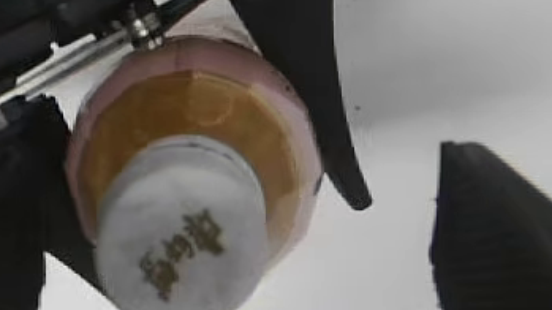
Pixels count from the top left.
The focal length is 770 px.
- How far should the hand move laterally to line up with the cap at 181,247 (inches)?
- It comes to 0.4 in to the left.
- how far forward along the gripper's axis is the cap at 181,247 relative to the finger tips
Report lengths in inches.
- Close to 0.4 in.
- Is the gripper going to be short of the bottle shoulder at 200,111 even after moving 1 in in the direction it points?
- yes
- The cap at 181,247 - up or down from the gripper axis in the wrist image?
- It has to go down to point at the cap at 181,247.
